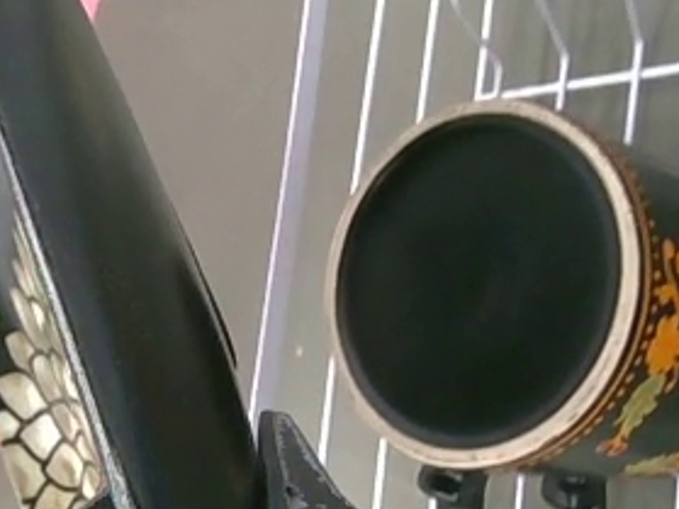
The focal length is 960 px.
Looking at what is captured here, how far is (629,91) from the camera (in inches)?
15.39

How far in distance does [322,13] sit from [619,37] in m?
0.19

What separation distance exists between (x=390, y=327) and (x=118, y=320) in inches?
7.50

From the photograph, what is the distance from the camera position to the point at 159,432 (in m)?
0.10

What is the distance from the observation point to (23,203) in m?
0.10

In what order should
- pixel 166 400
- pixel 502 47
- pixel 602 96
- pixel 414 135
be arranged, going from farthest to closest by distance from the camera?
pixel 502 47 > pixel 602 96 > pixel 414 135 > pixel 166 400

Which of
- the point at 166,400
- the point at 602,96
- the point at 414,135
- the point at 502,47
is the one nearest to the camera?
the point at 166,400

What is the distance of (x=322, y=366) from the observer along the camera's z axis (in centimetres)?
48.8

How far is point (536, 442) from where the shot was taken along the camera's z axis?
24.0cm

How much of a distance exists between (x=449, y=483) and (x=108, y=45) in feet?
1.75

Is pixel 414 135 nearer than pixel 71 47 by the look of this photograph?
No

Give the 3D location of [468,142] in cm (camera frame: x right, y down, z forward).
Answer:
(3.6, -3.1, 27.5)

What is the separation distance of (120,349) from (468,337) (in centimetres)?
17.8

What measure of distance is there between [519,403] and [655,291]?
0.142 ft

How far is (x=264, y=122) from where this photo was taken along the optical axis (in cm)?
56.0

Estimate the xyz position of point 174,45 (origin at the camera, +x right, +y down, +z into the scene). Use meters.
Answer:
(-0.113, -0.141, 0.645)

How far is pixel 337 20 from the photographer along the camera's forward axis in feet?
1.73

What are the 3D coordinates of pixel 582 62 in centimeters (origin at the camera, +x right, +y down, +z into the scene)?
(10.0, -7.9, 41.1)

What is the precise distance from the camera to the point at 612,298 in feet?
0.77

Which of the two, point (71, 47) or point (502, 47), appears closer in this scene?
point (71, 47)

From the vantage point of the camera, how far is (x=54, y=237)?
0.09 metres

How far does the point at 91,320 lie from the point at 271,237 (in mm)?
442
